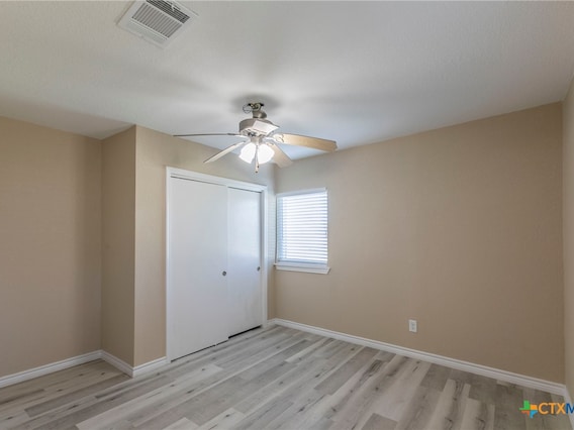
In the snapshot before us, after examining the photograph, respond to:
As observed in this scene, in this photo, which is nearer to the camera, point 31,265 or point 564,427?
point 564,427

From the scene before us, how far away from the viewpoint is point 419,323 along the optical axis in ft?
10.5

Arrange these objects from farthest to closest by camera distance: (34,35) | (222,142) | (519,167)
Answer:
(222,142) → (519,167) → (34,35)

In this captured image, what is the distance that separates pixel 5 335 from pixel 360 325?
365cm

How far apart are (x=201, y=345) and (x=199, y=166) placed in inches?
84.9

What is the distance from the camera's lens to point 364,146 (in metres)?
3.68

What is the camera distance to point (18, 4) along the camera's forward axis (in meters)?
1.39

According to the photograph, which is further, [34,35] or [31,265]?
[31,265]

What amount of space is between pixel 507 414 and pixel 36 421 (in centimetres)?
353

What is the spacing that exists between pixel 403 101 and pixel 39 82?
279 cm

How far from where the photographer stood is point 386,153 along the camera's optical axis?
3.50 metres

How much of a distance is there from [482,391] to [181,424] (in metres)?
2.48

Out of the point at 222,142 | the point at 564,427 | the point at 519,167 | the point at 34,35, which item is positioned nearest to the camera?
the point at 34,35

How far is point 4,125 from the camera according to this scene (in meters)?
2.71

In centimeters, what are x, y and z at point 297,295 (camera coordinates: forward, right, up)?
(428, 15, -117)

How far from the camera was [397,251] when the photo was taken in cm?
338

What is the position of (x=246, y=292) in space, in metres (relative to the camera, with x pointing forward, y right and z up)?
(4.12, -0.58, -1.09)

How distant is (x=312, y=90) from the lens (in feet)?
7.46

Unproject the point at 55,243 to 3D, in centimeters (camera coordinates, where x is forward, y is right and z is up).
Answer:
(301, -240, -30)

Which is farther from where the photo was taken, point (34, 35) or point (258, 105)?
point (258, 105)

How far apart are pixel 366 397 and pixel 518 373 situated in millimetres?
1411

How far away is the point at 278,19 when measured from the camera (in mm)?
1517

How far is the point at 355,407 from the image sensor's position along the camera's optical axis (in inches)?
92.7
